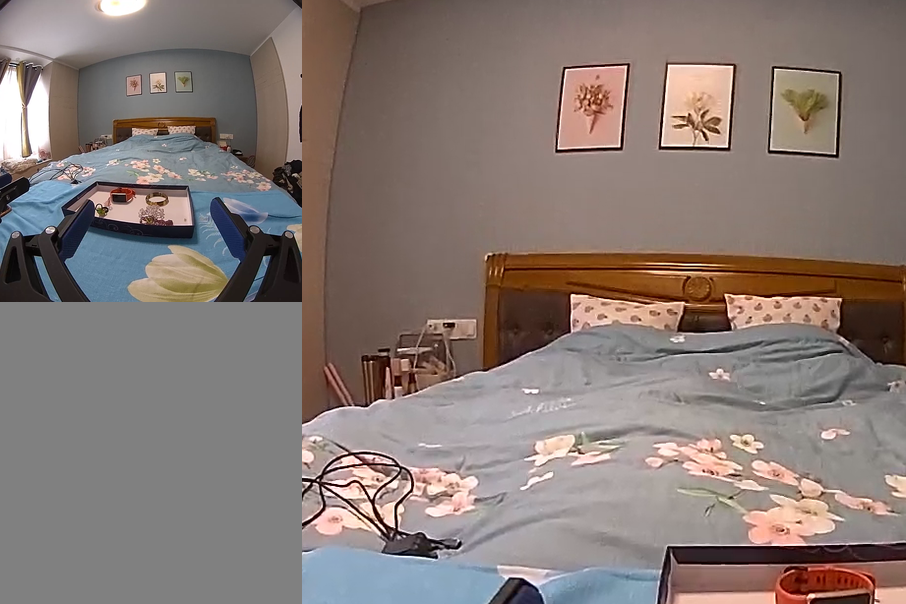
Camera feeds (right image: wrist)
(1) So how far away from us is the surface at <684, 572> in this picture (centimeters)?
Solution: I'd say 38.8 centimeters.
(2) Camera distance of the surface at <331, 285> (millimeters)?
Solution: Roughly 2843 millimeters from the viewpoint.
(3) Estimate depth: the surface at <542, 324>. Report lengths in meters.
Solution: About 2.487 meters from the camera.
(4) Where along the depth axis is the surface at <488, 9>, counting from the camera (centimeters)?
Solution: Around 268.4 centimeters.
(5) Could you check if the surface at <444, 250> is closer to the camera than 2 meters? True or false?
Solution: false
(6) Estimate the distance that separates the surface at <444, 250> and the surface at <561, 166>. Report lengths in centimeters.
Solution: Roughly 63.4 centimeters in a straight line.
